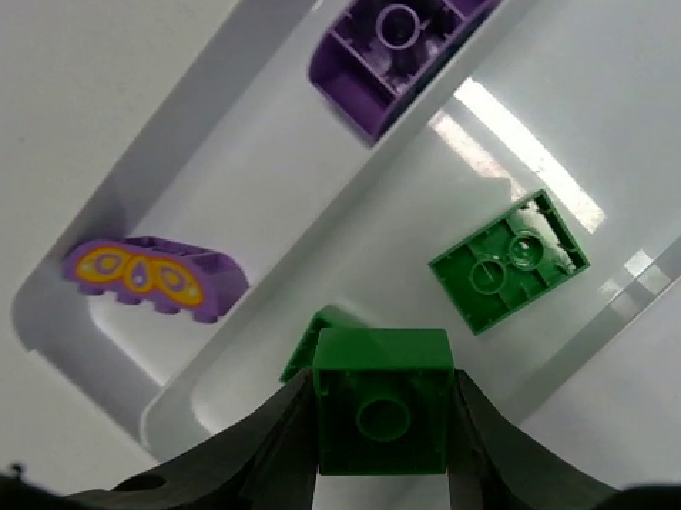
Please report the distance between the fingertips and the white tray located at (657, 96). Give it in centimeters. A rough figure will do. -> 15 centimetres
